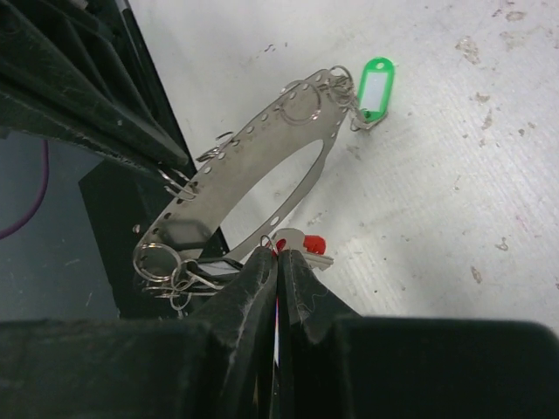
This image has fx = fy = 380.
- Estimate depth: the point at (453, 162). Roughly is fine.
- ~25 centimetres
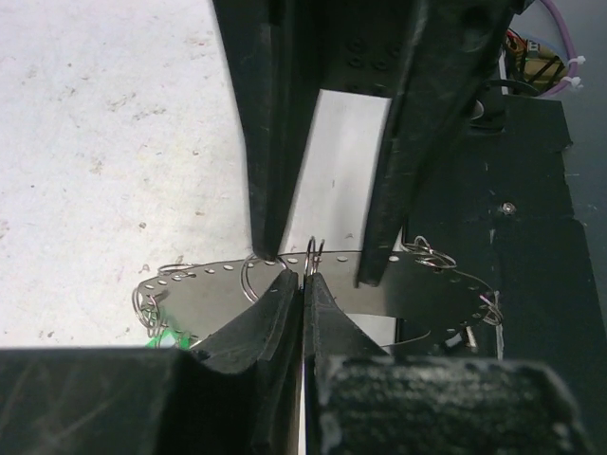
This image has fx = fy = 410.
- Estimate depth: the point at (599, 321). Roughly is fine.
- ~26 centimetres
